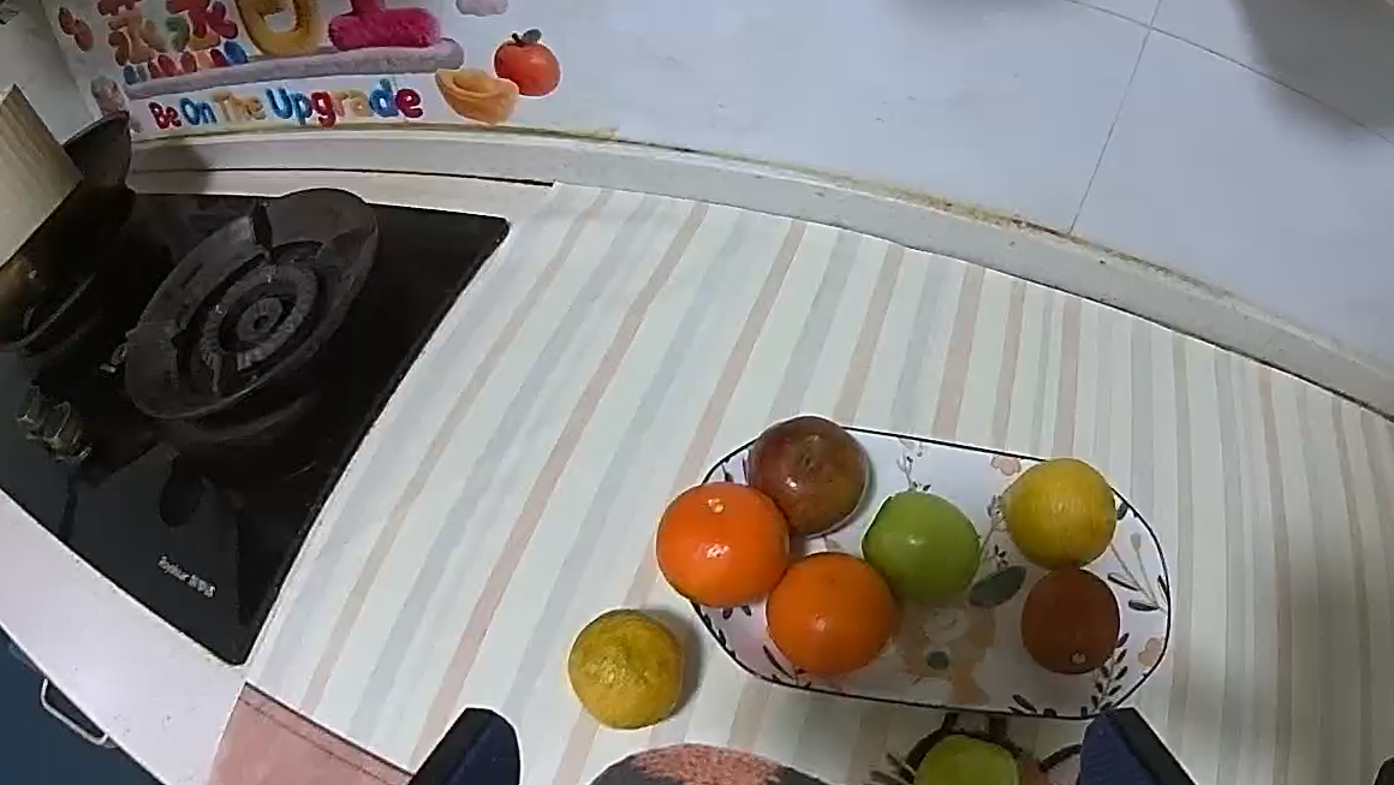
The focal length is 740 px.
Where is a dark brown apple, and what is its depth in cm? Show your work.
Position in the image: (806, 461)
Endpoints: (772, 426), (850, 516)
Size in pixels = sqrt((850 - 772)**2 + (516 - 426)**2) = 119 px
True size ~ 6.2 cm
Depth = focal length * true size / size in pixels = 740 * 6.2 / 119 = 38.6 cm
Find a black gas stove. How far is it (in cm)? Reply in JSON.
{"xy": [186, 406], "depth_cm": 40.0}
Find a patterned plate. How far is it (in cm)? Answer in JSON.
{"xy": [954, 655], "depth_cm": 38.9}
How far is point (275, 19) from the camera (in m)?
0.451
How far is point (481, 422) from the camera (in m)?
0.454
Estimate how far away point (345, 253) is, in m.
0.463
